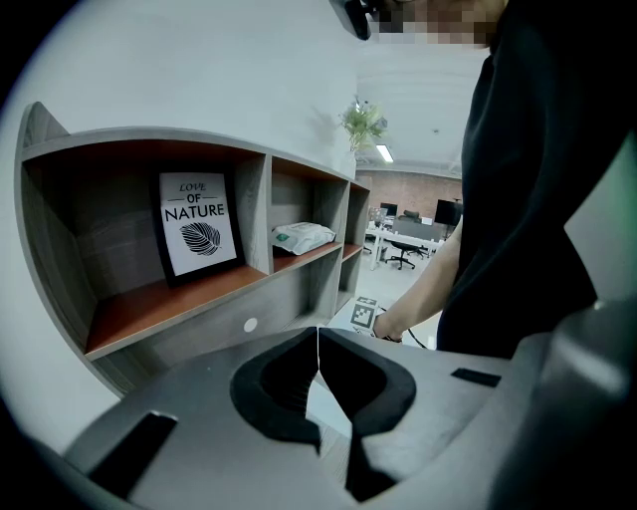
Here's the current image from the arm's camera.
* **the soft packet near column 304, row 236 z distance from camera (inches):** 14.7
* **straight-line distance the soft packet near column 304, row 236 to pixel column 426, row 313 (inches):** 13.9
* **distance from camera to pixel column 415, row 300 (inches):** 12.3
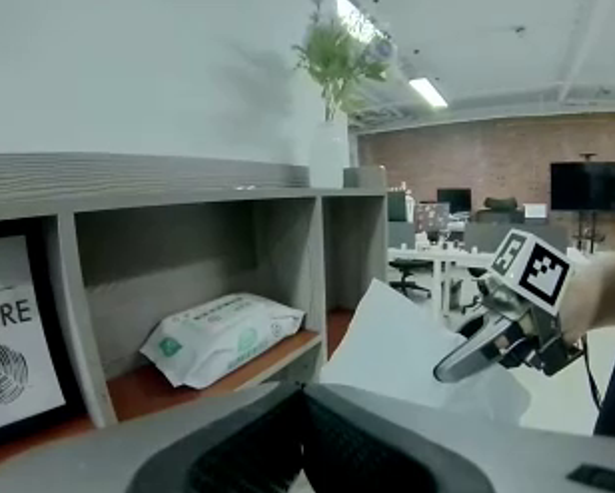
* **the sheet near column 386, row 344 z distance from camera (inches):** 14.5
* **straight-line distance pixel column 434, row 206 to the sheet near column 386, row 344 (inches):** 103.8
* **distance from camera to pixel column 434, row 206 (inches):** 106.9
